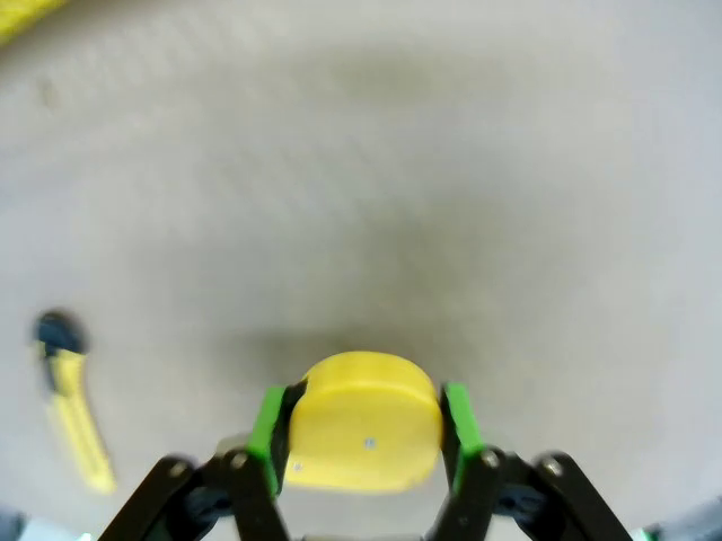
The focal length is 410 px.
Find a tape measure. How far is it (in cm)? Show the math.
Pixel: (363, 422)
Edge pixels: (291, 416), (442, 428)
Size in pixels = sqrt((442 - 291)^2 + (428 - 416)^2) = 151 px
Physical size ≈ 5.0 cm
Distance from the camera = focal length * physical size / size in pixels = 410 * 5.0 / 151 = 13.6 cm
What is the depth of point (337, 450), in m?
0.130
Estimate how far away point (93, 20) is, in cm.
11.5
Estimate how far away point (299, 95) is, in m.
0.131
